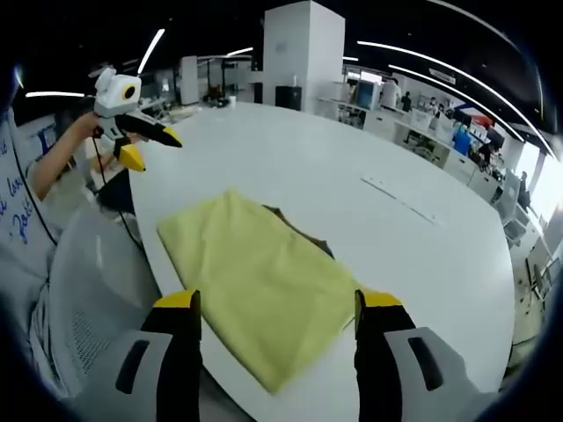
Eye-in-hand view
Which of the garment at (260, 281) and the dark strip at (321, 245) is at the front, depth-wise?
the garment
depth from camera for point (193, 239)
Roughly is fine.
about 0.3 m
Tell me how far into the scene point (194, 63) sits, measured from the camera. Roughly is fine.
about 4.3 m
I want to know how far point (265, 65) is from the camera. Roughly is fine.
about 2.6 m
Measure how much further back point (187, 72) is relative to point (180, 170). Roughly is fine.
about 3.9 m
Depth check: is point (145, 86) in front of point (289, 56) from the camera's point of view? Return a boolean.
false
